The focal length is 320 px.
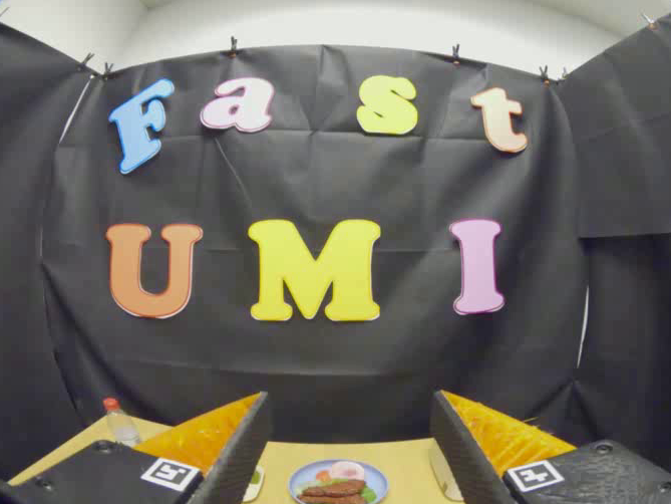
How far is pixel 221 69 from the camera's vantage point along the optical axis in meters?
0.968

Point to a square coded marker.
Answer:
(170, 473)

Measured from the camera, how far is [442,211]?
2.902 feet

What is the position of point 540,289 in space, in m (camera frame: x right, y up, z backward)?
(0.602, -0.127, -0.812)

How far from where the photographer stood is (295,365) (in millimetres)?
821

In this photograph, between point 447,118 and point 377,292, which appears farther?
point 447,118

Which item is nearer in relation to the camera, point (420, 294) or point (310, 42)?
point (420, 294)

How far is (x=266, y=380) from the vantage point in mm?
810

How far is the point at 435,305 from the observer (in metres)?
0.842

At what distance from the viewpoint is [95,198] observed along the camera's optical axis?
0.860 meters

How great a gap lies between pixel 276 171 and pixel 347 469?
2.958 ft

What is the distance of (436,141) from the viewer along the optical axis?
0.924 meters

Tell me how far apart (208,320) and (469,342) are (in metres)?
0.740

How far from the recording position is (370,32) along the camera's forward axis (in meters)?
1.008

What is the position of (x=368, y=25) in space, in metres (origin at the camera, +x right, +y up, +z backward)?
(0.115, 1.083, -1.015)

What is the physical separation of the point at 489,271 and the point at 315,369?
57.7 cm

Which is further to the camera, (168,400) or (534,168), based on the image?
(534,168)

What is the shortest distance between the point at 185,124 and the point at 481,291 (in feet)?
3.646
